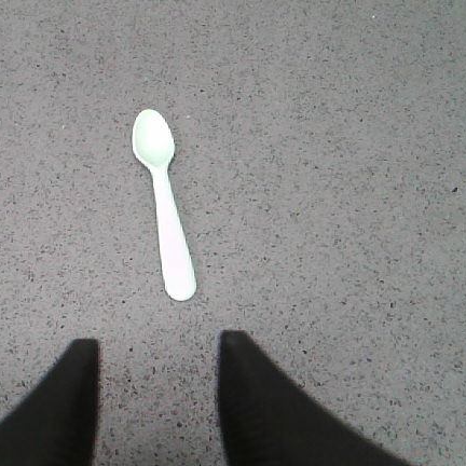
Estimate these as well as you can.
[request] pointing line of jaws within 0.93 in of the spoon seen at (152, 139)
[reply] yes
